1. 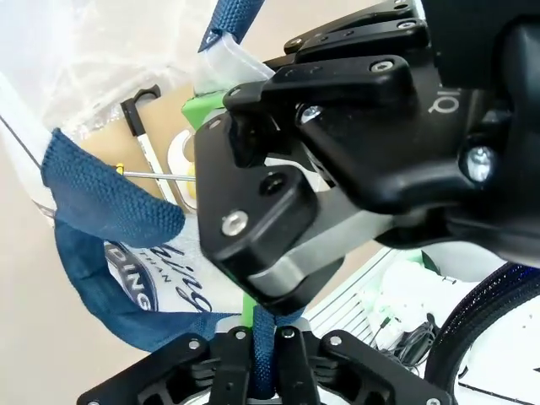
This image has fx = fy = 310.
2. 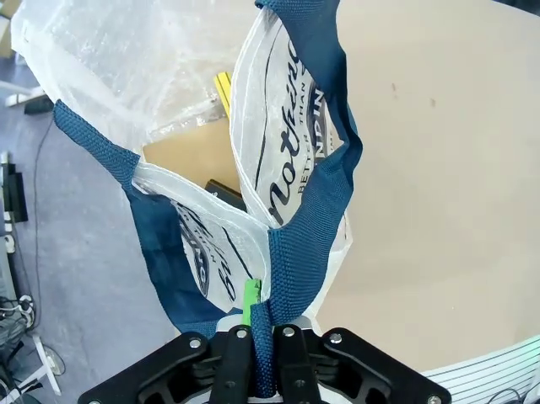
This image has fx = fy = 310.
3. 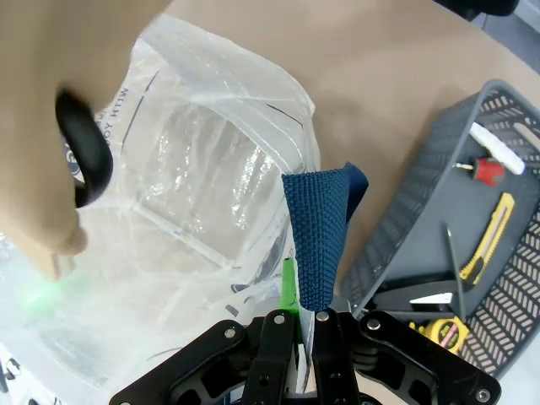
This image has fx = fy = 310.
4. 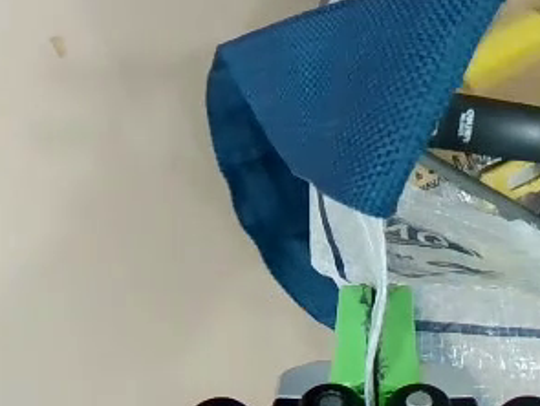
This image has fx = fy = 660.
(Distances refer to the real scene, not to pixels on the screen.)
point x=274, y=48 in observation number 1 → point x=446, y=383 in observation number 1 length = 0.405 meters
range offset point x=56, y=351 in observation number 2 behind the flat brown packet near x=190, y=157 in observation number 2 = 0.980 meters
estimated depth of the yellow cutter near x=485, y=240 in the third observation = 0.336 meters
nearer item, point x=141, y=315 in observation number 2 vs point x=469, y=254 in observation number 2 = point x=469, y=254 in observation number 2
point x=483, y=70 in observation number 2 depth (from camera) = 0.331 meters
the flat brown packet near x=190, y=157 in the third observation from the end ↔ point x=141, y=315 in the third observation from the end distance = 1.179 meters
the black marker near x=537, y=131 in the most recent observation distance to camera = 0.317 meters
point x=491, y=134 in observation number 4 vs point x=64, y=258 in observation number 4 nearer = point x=491, y=134 in observation number 4
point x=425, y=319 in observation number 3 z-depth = 0.345 meters
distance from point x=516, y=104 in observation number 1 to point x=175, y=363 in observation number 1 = 0.109 meters
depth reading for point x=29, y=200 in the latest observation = 0.375 meters
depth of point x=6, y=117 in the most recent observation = 0.366 meters
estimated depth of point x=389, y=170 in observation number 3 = 0.346 meters
